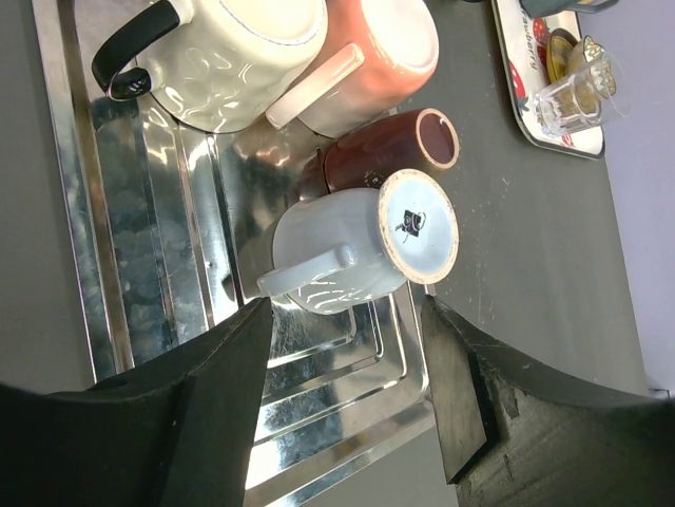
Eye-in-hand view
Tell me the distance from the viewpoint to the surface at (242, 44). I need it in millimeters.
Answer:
About 194 millimeters from the camera.
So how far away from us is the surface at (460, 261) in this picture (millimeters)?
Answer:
Somewhere near 405 millimeters.
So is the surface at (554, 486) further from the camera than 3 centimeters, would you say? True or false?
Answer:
true
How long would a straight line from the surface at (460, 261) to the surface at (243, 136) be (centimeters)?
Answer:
Just about 23.8 centimeters.
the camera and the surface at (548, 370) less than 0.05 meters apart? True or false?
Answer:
false
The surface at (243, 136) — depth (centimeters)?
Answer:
About 28.2 centimeters from the camera.
